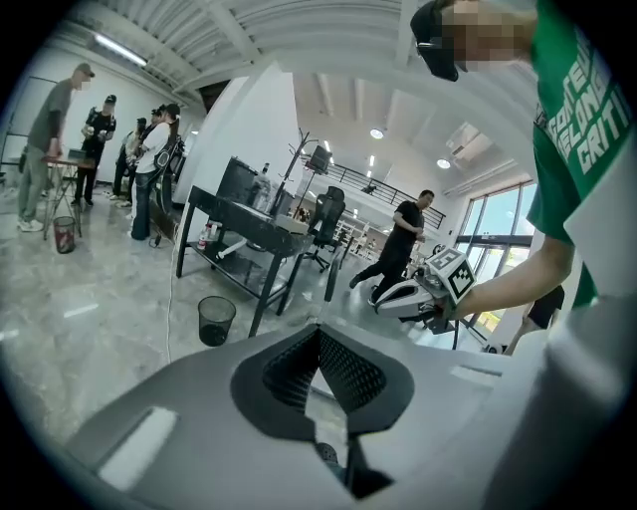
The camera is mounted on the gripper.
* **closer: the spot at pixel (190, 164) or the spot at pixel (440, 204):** spot at pixel (190, 164)
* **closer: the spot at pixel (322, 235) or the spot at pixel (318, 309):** spot at pixel (318, 309)
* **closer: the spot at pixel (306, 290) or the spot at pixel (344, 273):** spot at pixel (306, 290)
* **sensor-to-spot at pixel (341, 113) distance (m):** 5.1
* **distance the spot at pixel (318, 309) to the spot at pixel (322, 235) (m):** 1.1
